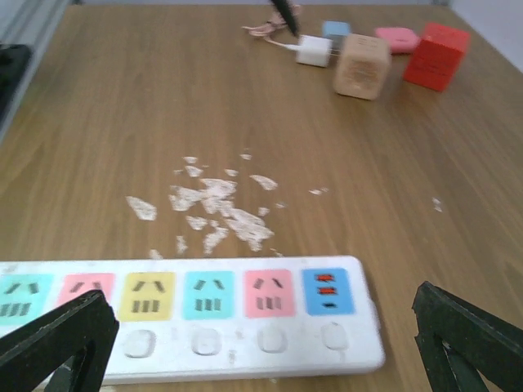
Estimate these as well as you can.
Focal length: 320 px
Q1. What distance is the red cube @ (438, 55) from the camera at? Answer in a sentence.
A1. From the viewpoint of this photo, the red cube @ (438, 55) is 41.0 cm away.

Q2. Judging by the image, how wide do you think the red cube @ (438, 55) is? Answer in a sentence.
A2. The real width of the red cube @ (438, 55) is roughly 5.8 cm.

